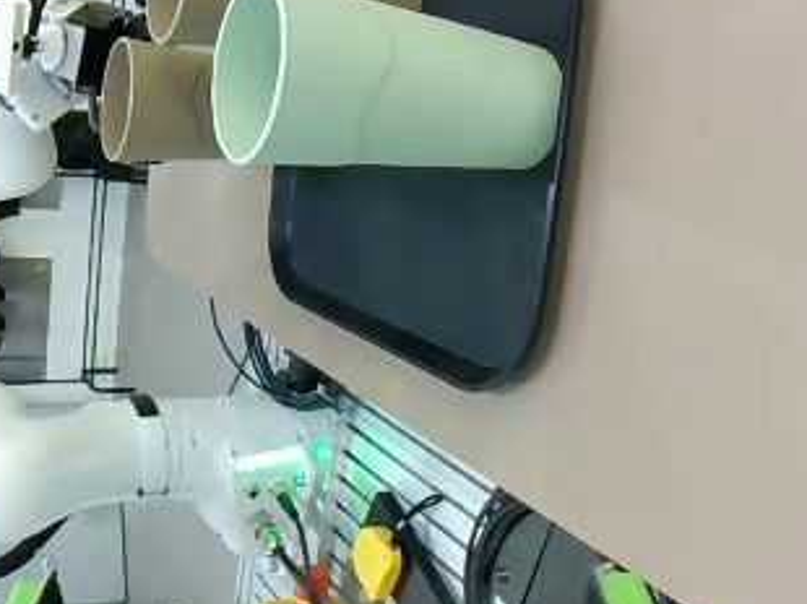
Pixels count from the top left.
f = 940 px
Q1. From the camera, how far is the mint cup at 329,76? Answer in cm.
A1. 38.2

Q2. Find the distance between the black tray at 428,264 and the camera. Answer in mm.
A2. 567

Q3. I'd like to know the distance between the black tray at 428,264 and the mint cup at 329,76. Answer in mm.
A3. 206

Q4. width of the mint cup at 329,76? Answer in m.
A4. 0.071

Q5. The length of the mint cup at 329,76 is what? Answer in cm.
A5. 17.0

